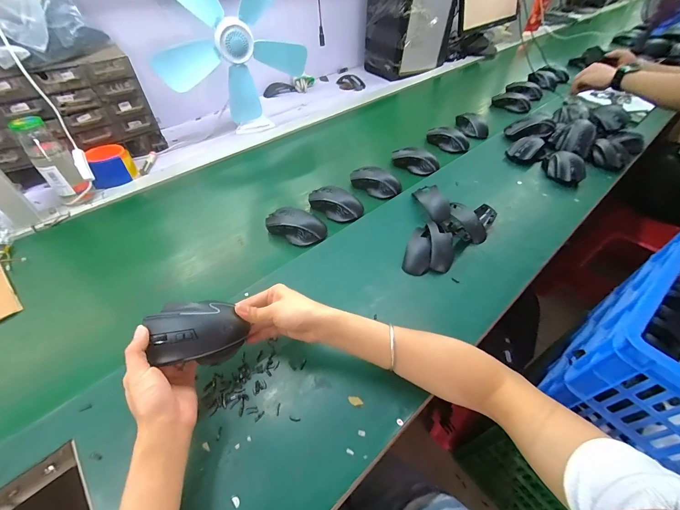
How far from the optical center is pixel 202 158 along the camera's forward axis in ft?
2.54

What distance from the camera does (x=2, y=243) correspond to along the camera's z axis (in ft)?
1.82

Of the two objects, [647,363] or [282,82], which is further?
[282,82]

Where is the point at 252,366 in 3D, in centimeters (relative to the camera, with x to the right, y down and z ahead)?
(-11.8, 15.0, 41.0)

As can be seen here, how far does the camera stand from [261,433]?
0.36 metres

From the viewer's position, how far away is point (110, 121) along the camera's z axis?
0.68 meters

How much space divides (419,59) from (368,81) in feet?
0.86

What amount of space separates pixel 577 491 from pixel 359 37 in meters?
1.44

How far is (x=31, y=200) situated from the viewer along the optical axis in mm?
643

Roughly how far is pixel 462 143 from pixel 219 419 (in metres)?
0.80

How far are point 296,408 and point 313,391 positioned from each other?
0.03 meters

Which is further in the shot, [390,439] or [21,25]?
[21,25]

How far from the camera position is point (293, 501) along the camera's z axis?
0.32 m

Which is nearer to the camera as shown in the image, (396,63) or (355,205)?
(355,205)

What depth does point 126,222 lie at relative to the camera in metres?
0.78

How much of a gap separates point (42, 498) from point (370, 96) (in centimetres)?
122.3

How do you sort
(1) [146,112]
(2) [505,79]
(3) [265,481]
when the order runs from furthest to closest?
(2) [505,79] > (1) [146,112] > (3) [265,481]

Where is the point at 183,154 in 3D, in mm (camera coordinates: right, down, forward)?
(-402, -257, 780)

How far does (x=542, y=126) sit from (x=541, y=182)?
0.29 metres

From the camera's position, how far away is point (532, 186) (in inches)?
27.47

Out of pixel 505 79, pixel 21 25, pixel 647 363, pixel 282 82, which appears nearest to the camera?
pixel 647 363

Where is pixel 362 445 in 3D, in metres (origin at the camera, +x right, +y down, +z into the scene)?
(0.026, 0.219, 0.349)

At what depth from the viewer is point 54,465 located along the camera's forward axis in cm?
35.3
